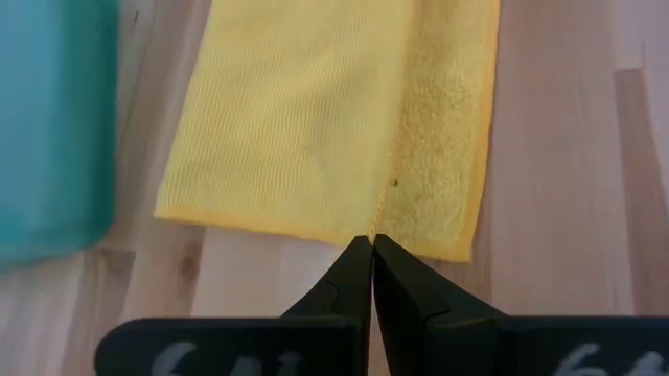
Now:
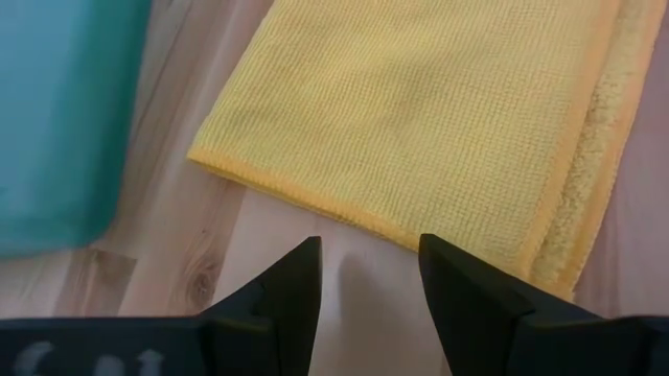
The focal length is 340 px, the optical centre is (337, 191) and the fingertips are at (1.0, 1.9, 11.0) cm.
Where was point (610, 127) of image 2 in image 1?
[476, 111]
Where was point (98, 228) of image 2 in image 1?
[101, 230]
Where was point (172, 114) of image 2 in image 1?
[148, 130]
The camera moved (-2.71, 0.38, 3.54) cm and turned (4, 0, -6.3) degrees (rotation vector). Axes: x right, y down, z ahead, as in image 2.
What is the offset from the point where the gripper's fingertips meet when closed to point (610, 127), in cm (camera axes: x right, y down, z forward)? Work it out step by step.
Match in image 1: (476, 111)
Lens distortion: small
Without the rotation = (476, 111) rotated by (-4, 0, 6.3) degrees = (481, 151)
Parallax in x = 481 - 610 = -129 px
Pixels from centre = 481 - 337 = 144 px
Depth = (focal length * move right - pixels from centre * move ahead) / parallax = (340 * (-2.71) - 144 * 3.54) / (-129) = (-921.4 - 509.76) / (-129) = -1431.16 / (-129) = 11.1 cm
Right of the camera ≈ 9.1 cm
Down from the camera ≈ -2.1 cm
From the fingertips = (right, down, depth) - fingertips = (9.1, -2.1, 11.1) - (1.0, 1.9, 11.0) = (8.1, -4.0, 0.1) cm
Would closing now pinch that exact spot? no
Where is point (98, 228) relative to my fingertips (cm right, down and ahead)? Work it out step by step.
Match in image 1: (101, 230)
Lens distortion: small
Without the rotation = (101, 230) rotated by (-4, 0, 6.3) degrees = (95, 228)
Parallax in x = 95 - 98 = -3 px, too small to triangulate
Estimated depth ≈ 15.5 cm
Right of the camera = (x - centre x) * depth / focal length = (98 - 337) * 15.5 / 340 = -10.9 cm
Down from the camera = (y - centre y) * depth / focal length = (228 - 191) * 15.5 / 340 = 1.7 cm
From the fingertips = (right, down, depth) - fingertips = (-10.9, 1.7, 15.5) - (1.0, 1.9, 11.0) = (-11.9, -0.2, 4.5) cm
Would closing now pinch that exact spot? no
